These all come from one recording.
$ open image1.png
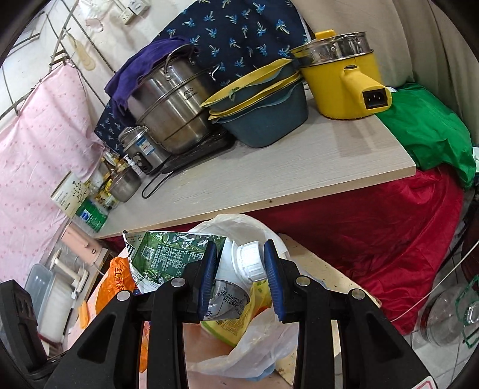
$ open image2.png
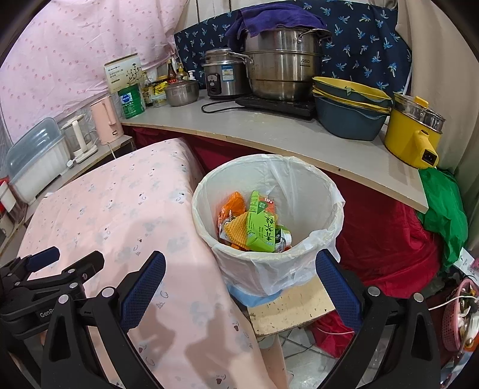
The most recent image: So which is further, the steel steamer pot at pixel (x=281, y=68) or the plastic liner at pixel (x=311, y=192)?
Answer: the steel steamer pot
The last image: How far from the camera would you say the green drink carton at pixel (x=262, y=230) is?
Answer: approximately 32.8cm
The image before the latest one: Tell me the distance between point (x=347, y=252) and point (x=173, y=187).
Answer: approximately 57.9cm
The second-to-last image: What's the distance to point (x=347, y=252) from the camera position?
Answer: approximately 51.5cm
